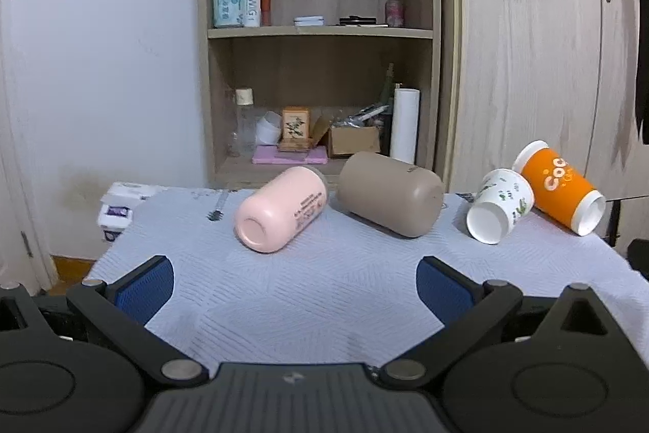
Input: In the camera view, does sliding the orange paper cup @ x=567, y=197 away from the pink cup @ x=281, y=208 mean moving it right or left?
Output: right
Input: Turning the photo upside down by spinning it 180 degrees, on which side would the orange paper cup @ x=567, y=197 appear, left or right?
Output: left
